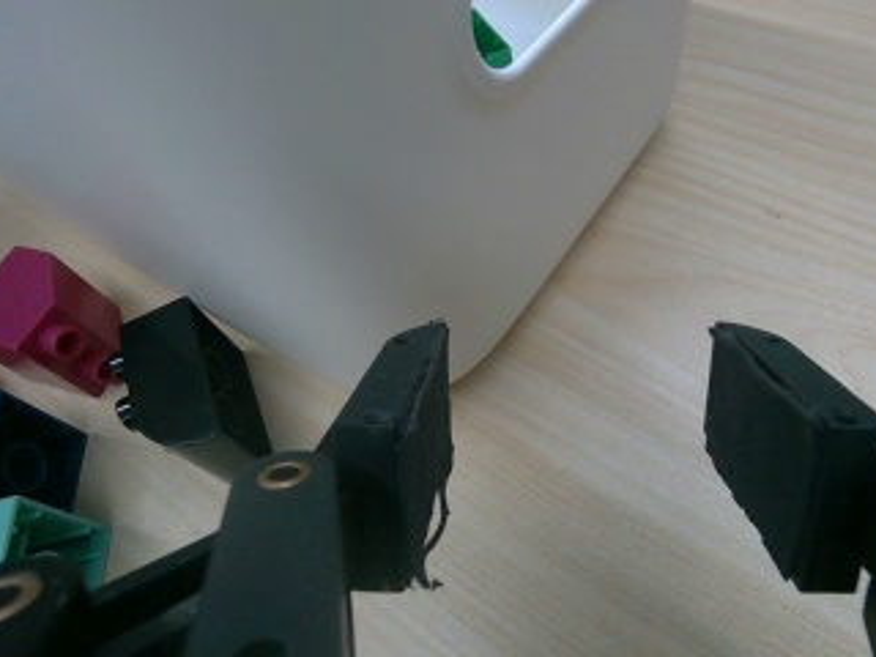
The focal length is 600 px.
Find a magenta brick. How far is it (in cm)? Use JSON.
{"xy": [31, 316], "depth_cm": 16.4}
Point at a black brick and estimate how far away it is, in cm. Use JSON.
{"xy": [187, 381], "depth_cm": 14.7}
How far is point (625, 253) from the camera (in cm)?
19.4
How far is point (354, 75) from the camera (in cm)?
8.6
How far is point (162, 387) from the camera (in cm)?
14.7
